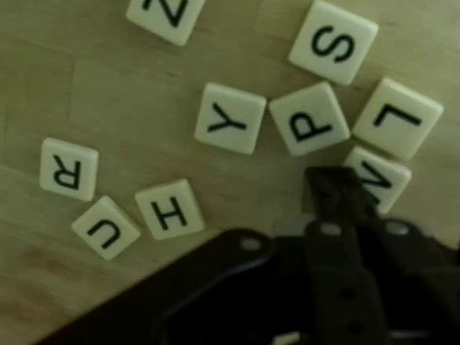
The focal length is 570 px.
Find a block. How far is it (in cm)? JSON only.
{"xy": [335, 37], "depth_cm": 15.4}
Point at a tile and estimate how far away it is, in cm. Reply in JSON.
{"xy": [311, 123], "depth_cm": 16.6}
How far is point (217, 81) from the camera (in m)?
0.170
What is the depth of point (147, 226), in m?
0.198
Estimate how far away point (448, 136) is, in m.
0.163
